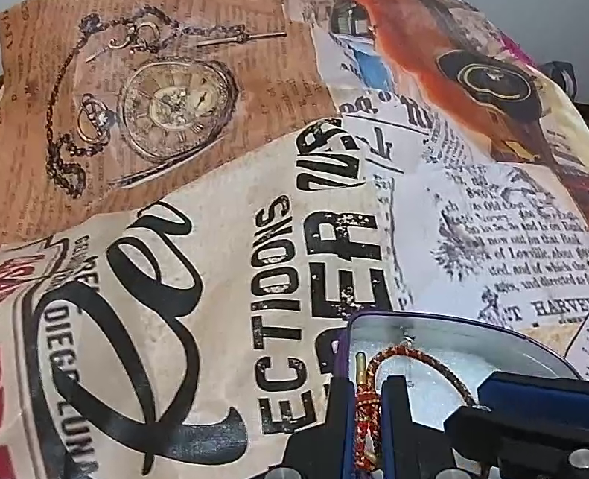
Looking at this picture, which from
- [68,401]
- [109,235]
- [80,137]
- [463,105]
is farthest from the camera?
[463,105]

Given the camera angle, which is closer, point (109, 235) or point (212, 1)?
point (109, 235)

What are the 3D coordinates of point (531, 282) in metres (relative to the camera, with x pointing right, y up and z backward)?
(0.130, -0.023, -0.228)

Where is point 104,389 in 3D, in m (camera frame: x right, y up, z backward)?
(-0.088, -0.065, -0.186)

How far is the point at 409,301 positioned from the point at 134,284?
0.463 ft

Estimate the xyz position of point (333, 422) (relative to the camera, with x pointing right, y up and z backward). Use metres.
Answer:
(0.008, -0.040, -0.095)

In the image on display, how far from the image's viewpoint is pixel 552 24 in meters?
1.41

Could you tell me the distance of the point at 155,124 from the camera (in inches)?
17.53

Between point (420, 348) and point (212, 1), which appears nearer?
point (420, 348)

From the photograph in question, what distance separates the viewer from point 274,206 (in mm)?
259

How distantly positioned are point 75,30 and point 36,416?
1.422 ft

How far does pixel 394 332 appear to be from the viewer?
0.17 m

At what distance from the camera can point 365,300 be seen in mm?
220

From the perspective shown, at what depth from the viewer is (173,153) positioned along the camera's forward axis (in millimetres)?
435

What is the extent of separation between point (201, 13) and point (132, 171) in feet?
0.72

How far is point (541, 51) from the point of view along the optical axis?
149.9cm

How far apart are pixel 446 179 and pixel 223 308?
0.16 metres

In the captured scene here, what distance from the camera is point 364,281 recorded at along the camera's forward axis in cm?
22.6

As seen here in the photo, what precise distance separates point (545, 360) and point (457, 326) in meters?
0.04

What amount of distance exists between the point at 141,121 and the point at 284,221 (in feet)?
0.90

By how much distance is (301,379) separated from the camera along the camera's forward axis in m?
0.19

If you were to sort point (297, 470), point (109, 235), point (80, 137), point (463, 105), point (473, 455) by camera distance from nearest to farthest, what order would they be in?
point (297, 470)
point (473, 455)
point (109, 235)
point (80, 137)
point (463, 105)

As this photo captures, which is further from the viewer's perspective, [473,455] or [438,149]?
[438,149]
